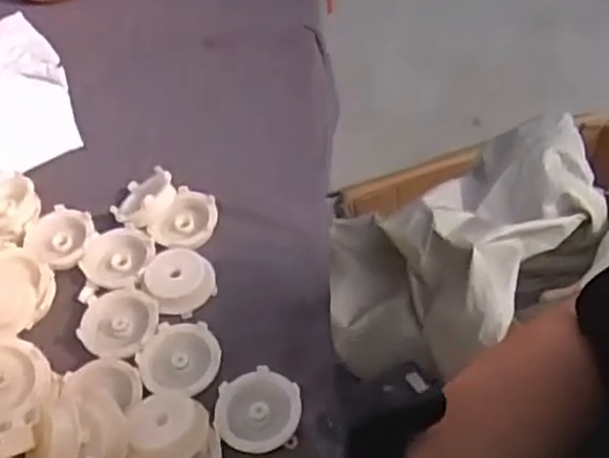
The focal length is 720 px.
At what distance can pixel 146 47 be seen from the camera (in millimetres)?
725

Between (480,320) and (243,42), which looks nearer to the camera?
(480,320)

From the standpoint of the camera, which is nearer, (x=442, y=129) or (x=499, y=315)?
(x=499, y=315)

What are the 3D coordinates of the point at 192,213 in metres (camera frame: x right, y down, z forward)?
(-0.090, -0.013, 0.575)

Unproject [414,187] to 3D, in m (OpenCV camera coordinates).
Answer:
(0.156, -0.059, 1.015)

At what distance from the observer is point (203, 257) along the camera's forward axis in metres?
0.542

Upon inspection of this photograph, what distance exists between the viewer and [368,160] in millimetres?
1725

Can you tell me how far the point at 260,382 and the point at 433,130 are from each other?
1449 millimetres

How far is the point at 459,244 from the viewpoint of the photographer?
624 mm

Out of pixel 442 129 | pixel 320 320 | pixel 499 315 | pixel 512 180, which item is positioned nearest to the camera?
pixel 320 320

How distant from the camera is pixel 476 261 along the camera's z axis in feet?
1.986

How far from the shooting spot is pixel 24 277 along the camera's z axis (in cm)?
52.2

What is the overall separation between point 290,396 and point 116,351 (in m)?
0.128

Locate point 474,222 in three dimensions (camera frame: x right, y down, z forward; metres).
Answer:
(0.158, -0.006, 0.665)

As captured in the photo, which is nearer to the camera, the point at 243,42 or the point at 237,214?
the point at 237,214

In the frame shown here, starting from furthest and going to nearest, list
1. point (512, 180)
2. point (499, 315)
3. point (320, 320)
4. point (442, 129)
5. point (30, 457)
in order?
point (442, 129) → point (512, 180) → point (499, 315) → point (320, 320) → point (30, 457)

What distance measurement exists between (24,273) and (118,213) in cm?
8.4

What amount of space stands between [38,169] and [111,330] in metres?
0.190

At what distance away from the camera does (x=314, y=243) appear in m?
0.574

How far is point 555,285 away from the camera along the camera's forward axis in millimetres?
740

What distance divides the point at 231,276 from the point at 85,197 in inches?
8.04

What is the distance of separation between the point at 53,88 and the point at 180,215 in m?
0.213

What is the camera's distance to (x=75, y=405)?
442 mm
